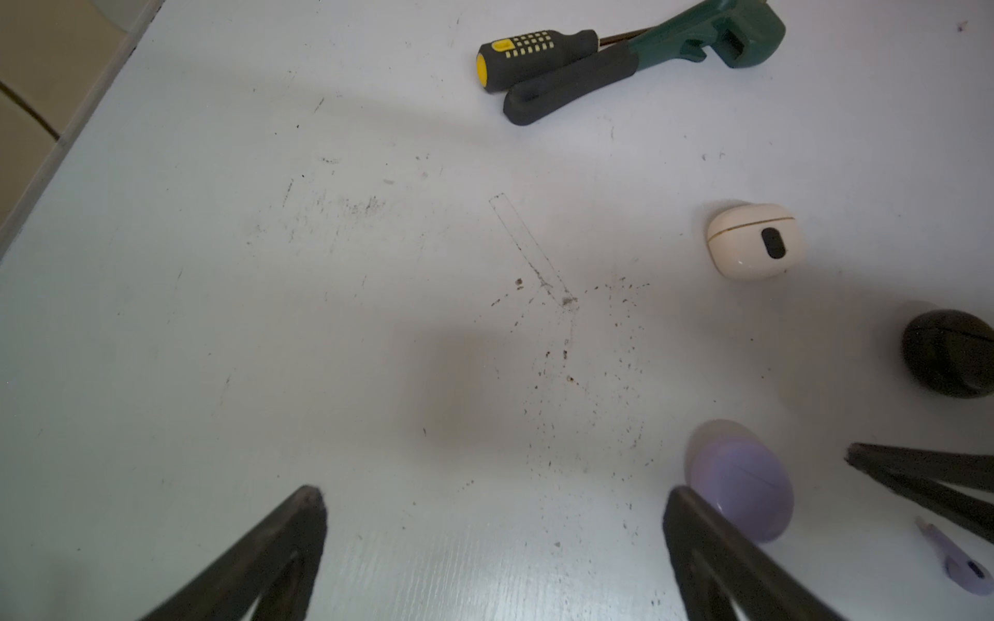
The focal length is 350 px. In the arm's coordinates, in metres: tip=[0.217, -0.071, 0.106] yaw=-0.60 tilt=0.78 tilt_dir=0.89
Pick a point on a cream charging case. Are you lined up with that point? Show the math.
Cream charging case: at (754, 234)
Spot straight below the gripper: (477, 470)
Offset right in the picture ≈ 0.163 m
Offset up in the picture ≈ 0.125 m
Picture right, in the arm's axes = (cos(yaw), sin(yaw)) = (cos(-0.60), sin(-0.60)) = (0.825, -0.565)
Picture up, in the arm's axes = (-sin(yaw), cos(yaw)) = (0.565, 0.825)
Move = offset right × picture right + offset up × picture up = 0.163 × (0.825, -0.565) + 0.125 × (0.565, 0.825) = (0.205, 0.011) m
New position = tip + move = (0.217, -0.071) + (0.205, 0.011) = (0.422, -0.060) m
Distance to move = √(0.205² + 0.011²) = 0.205 m
Lined up (within 0.02 m)? 0.205 ≥ 0.02, so no
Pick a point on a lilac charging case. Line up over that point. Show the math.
Lilac charging case: at (740, 477)
Spot straight below the gripper: (477, 470)
Offset right in the picture ≈ 0.146 m
Offset up in the picture ≈ -0.004 m
Picture right, in the arm's axes = (cos(yaw), sin(yaw)) = (cos(-0.60), sin(-0.60)) = (0.825, -0.565)
Picture up, in the arm's axes = (-sin(yaw), cos(yaw)) = (0.565, 0.825)
Move = offset right × picture right + offset up × picture up = 0.146 × (0.825, -0.565) + (-0.004) × (0.565, 0.825) = (0.118, -0.086) m
New position = tip + move = (0.217, -0.071) + (0.118, -0.086) = (0.335, -0.157) m
Distance to move = √(0.118² + (-0.086)²) = 0.146 m
Lined up to begin with (within 0.02 m)? 0.146 ≥ 0.02, so no
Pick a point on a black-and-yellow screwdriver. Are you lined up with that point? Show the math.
Black-and-yellow screwdriver: at (512, 59)
Spot straight below the gripper: (477, 470)
Offset right in the picture ≈ 0.018 m
Offset up in the picture ≈ 0.240 m
Picture right, in the arm's axes = (cos(yaw), sin(yaw)) = (cos(-0.60), sin(-0.60)) = (0.825, -0.565)
Picture up, in the arm's axes = (-sin(yaw), cos(yaw)) = (0.565, 0.825)
Move = offset right × picture right + offset up × picture up = 0.018 × (0.825, -0.565) + 0.240 × (0.565, 0.825) = (0.150, 0.188) m
New position = tip + move = (0.217, -0.071) + (0.150, 0.188) = (0.367, 0.117) m
Distance to move = √(0.150² + 0.188²) = 0.241 m
Lined up (within 0.02 m)? 0.241 ≥ 0.02, so no
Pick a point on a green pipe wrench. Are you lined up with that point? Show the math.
Green pipe wrench: at (733, 27)
Spot straight below the gripper: (477, 470)
Offset right in the picture ≈ 0.185 m
Offset up in the picture ≈ 0.288 m
Picture right, in the arm's axes = (cos(yaw), sin(yaw)) = (cos(-0.60), sin(-0.60)) = (0.825, -0.565)
Picture up, in the arm's axes = (-sin(yaw), cos(yaw)) = (0.565, 0.825)
Move = offset right × picture right + offset up × picture up = 0.185 × (0.825, -0.565) + 0.288 × (0.565, 0.825) = (0.315, 0.133) m
New position = tip + move = (0.217, -0.071) + (0.315, 0.133) = (0.532, 0.062) m
Distance to move = √(0.315² + 0.133²) = 0.342 m
Lined up (within 0.02 m)? 0.342 ≥ 0.02, so no
